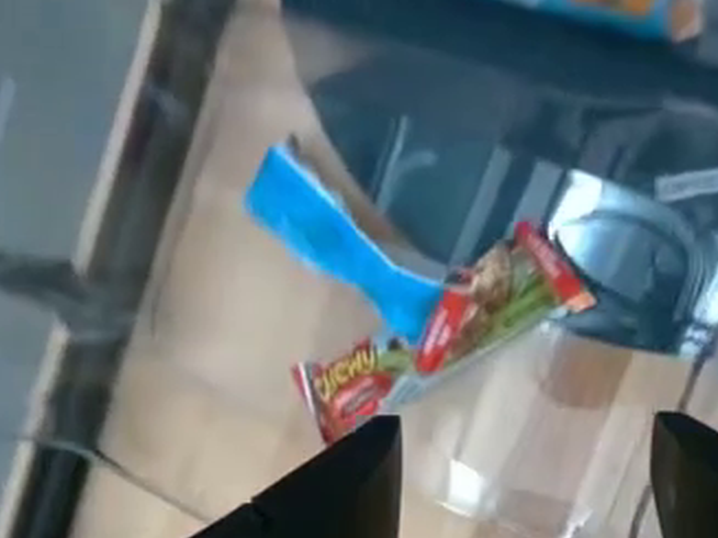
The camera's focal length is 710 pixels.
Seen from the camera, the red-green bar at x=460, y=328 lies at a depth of 0.261m.
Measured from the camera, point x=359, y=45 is 0.317m away.
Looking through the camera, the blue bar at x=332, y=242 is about 0.286m away.
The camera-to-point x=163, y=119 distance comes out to 0.349m.
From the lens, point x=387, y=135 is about 0.309m away.
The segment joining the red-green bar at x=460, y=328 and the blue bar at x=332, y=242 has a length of 0.062m.
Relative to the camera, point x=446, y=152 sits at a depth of 0.297m.
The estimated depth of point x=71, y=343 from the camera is 0.348m.
